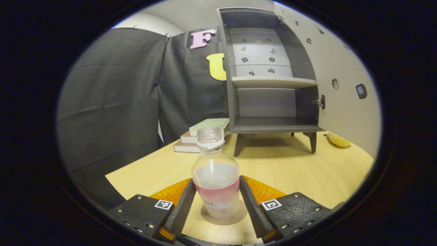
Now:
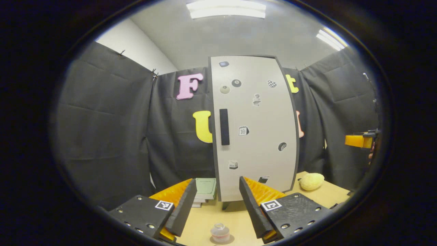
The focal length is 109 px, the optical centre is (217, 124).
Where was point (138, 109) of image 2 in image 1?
[150, 60]
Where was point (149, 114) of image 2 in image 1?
[161, 64]
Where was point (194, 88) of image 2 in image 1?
[207, 39]
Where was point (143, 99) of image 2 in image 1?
[155, 52]
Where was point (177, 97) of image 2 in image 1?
[191, 47]
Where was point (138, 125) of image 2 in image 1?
[150, 73]
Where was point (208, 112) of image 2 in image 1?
[222, 54]
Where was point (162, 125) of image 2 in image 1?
[175, 70]
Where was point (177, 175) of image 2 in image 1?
[187, 120]
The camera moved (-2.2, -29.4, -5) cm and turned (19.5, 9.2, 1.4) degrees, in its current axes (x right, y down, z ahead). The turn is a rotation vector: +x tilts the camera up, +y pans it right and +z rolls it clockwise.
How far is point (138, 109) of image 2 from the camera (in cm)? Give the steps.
Same point in image 1: (150, 60)
Lens distortion: too large to triangulate
Depth ≈ 96.2 cm
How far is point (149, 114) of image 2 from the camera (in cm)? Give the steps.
Same point in image 1: (161, 64)
Lens distortion: too large to triangulate
Depth ≈ 109.0 cm
